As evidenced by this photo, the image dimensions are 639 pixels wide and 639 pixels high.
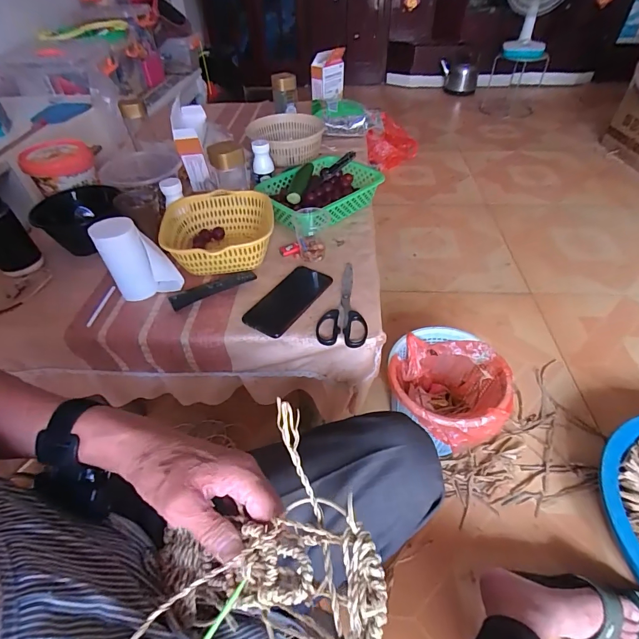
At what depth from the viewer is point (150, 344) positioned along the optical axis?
581 millimetres

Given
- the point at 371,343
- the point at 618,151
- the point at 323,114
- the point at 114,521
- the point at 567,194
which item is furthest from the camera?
the point at 618,151

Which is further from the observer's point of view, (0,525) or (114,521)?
(114,521)

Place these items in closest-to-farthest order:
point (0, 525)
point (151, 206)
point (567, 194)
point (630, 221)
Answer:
point (0, 525) < point (151, 206) < point (630, 221) < point (567, 194)

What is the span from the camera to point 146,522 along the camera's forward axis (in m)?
0.35

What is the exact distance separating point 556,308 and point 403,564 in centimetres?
89.9

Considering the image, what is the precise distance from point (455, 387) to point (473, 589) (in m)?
0.40

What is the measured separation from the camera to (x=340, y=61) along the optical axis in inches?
46.98

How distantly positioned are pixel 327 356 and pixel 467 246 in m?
1.04

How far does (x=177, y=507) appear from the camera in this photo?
0.886 feet

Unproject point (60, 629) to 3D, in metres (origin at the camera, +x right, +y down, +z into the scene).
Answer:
(-0.156, 0.187, 0.224)

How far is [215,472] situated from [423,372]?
69.6 cm

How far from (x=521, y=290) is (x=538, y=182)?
0.80 meters

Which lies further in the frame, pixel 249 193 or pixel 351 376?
pixel 249 193

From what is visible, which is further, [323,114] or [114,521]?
[323,114]

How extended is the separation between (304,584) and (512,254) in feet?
4.53

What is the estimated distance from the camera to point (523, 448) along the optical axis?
0.87 meters

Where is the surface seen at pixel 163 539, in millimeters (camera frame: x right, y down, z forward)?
(-143, 202, 340)

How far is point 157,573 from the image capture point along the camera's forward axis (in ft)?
1.06

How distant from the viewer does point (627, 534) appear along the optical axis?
2.117 ft

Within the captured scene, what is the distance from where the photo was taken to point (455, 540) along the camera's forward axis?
0.75 metres

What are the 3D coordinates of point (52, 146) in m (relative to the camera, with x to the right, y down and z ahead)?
(-0.560, -0.362, 0.780)

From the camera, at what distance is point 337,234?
0.76m
